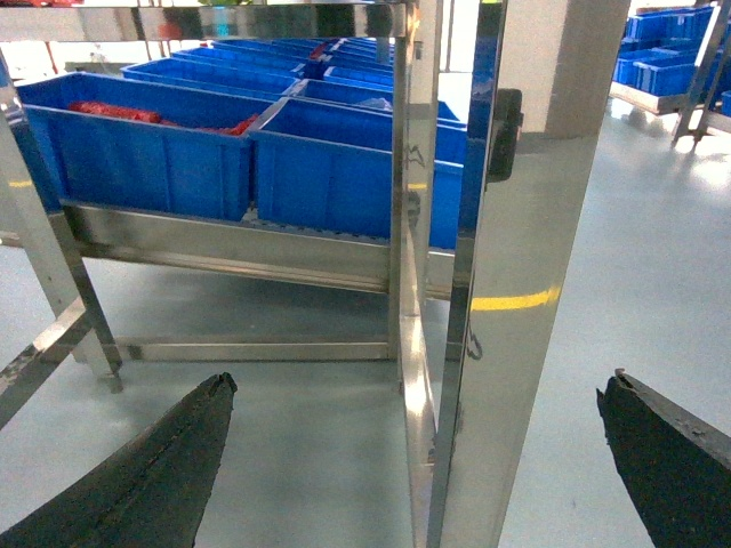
Depth reading at the spot at pixel (x=122, y=222)? Roughly is fine.
Answer:
Its depth is about 84 cm.
Where along the depth axis is the spot at pixel (x=591, y=153), counting from the camera? Roughly is fine.
Answer:
16 cm from the camera.
How distant is the spot at pixel (x=418, y=279) from the spot at pixel (x=479, y=272)? Roughly is fine.
Answer:
About 57 cm, straight-line.
How far is the spot at pixel (x=504, y=466) from where the picture was taken? Roughly is fine.
Answer:
It's roughly 25 cm from the lens.
